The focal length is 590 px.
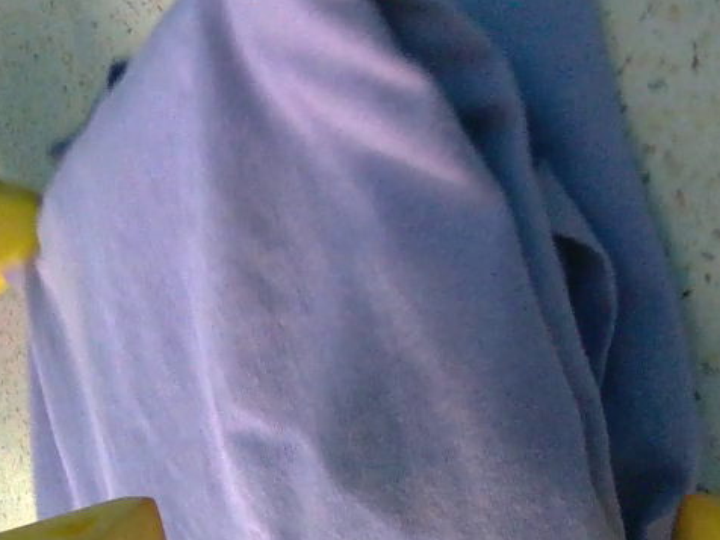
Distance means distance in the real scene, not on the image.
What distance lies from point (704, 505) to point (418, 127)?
0.265ft

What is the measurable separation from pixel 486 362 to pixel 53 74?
24.0cm

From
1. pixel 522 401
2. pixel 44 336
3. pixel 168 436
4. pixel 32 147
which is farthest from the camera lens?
pixel 32 147

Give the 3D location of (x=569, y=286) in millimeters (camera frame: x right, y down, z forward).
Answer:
(41, 3, 114)

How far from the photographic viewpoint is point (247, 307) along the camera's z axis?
0.137m

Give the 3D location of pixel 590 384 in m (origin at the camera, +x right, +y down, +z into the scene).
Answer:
(0.043, 0.021, 0.106)

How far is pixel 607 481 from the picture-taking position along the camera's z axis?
0.101 m

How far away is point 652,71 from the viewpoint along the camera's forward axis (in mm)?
110

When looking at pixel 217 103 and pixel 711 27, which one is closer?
pixel 711 27

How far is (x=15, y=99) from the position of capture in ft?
0.944

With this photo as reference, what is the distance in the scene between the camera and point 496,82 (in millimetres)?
120

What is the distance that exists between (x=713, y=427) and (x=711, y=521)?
0.111 feet

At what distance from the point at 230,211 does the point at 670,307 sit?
9.7 cm

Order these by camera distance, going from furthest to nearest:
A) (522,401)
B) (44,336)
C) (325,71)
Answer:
(44,336) → (325,71) → (522,401)

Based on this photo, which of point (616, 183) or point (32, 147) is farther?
point (32, 147)

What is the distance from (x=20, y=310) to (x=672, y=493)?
0.978ft

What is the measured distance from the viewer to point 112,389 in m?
0.189

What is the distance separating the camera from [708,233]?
4.13 inches

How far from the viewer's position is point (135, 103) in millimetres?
175

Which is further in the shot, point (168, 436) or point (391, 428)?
point (168, 436)

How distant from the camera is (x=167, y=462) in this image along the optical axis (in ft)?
0.573

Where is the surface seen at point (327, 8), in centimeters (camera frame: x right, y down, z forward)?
(-0.7, -5.5, 12.8)

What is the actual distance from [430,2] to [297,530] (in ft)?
0.382
